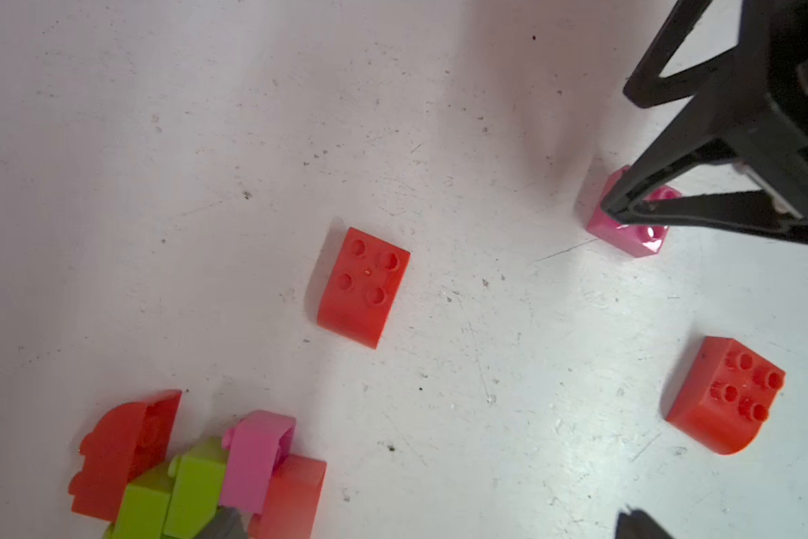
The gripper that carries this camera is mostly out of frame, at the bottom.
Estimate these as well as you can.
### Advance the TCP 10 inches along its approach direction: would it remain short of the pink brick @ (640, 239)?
no

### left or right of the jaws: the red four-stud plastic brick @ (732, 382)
right

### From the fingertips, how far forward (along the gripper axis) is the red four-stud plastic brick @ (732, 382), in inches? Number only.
4.4

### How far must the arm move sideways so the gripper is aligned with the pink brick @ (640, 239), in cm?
right by 10.6

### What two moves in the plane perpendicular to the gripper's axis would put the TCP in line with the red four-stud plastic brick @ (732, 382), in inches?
right by 5.7; down by 2.1

